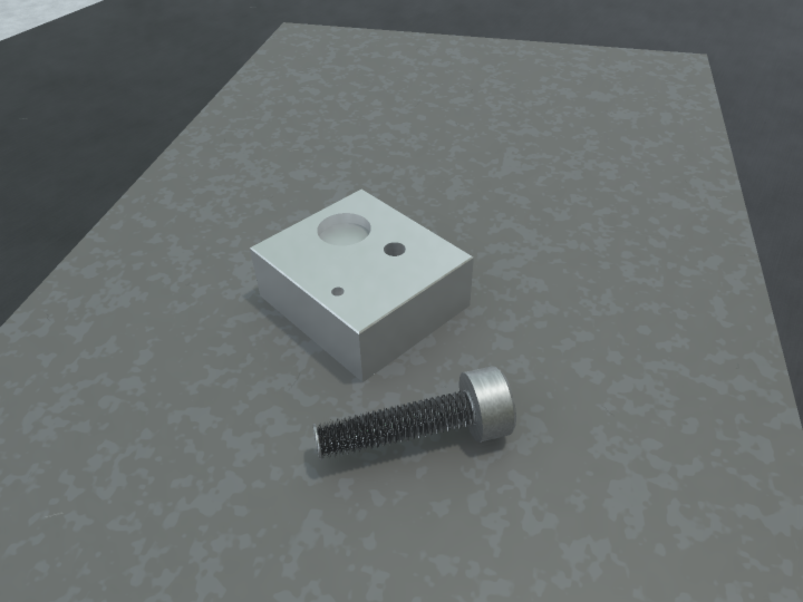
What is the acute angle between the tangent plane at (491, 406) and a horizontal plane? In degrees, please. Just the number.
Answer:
41
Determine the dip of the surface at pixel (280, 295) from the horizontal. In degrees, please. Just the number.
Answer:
90
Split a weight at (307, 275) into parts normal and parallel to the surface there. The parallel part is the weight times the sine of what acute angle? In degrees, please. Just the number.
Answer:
0
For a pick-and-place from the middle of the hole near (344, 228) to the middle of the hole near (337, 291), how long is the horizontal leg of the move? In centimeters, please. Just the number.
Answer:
3.6
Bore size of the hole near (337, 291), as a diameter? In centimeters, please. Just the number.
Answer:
0.5
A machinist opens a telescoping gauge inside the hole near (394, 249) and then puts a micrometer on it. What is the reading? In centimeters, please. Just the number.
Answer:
0.8
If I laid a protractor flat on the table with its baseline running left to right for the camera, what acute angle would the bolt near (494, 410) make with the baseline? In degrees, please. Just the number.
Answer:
15
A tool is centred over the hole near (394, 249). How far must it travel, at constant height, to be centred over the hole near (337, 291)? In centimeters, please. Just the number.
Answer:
3.1
